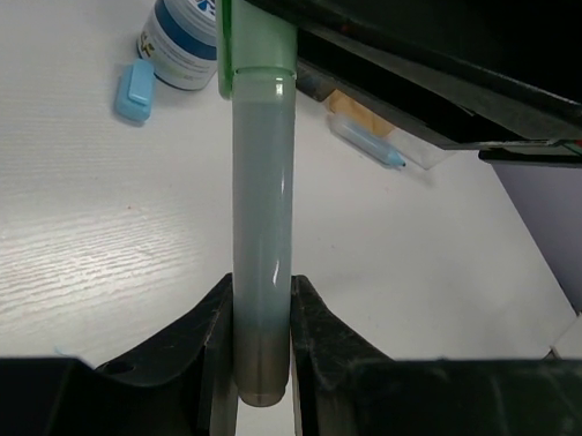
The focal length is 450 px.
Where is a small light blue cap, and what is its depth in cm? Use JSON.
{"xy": [135, 91], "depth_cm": 30.7}
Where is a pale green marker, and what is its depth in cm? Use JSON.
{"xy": [255, 42], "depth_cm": 9.7}
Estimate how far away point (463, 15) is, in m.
0.088
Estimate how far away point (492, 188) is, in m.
0.640
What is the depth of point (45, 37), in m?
0.303
